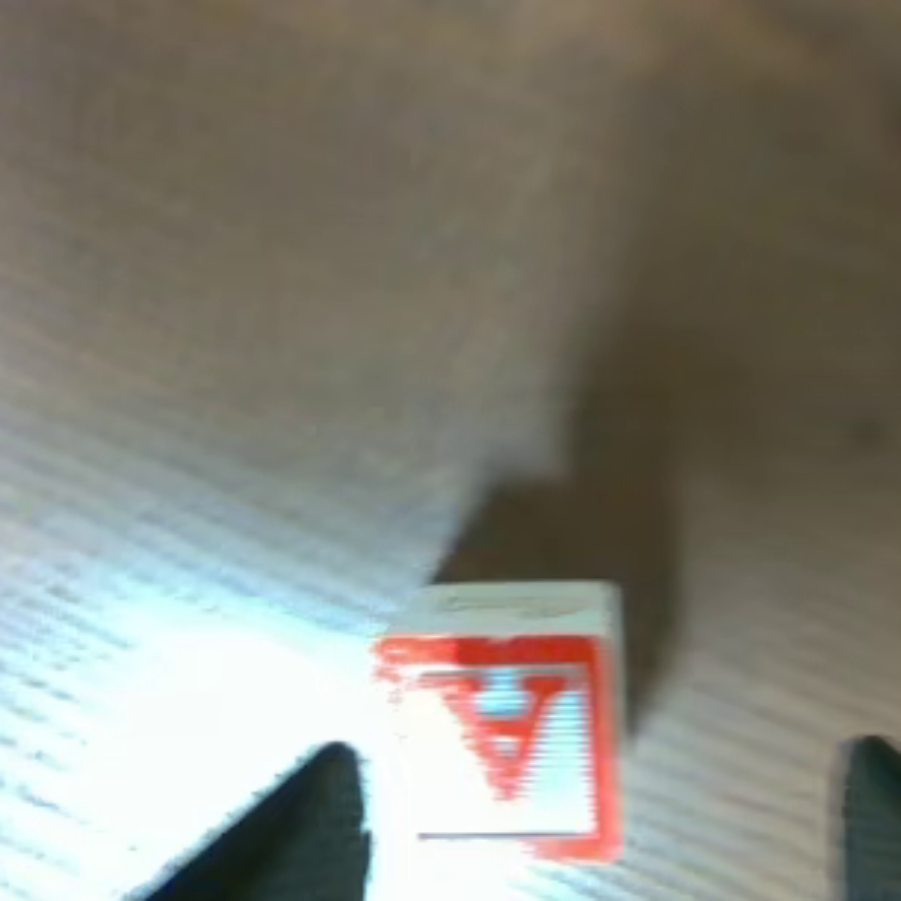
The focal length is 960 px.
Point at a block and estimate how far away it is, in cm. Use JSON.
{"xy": [497, 654], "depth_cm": 11.8}
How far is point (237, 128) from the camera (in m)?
0.145
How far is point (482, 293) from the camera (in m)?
0.145
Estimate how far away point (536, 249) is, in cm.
14.4
